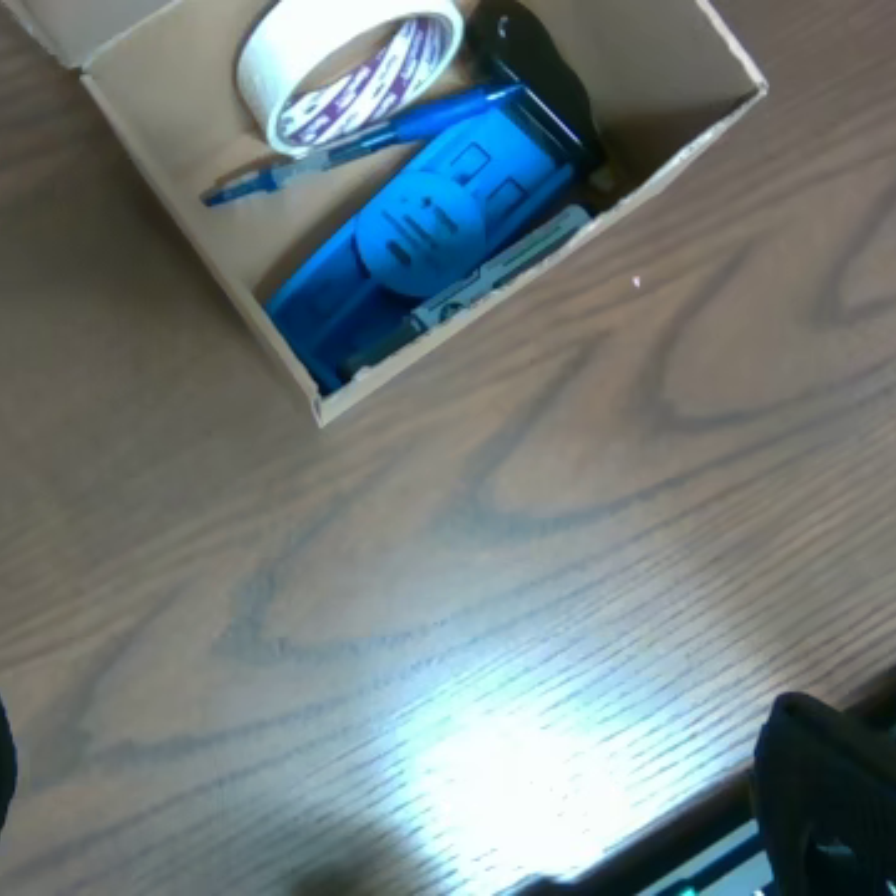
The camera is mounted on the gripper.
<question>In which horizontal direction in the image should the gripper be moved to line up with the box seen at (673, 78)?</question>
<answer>Right</answer>
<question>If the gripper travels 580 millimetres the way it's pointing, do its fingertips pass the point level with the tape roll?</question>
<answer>Yes</answer>
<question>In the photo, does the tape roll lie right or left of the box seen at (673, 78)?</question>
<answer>Left</answer>
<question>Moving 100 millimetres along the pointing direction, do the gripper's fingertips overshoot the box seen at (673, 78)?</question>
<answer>No</answer>
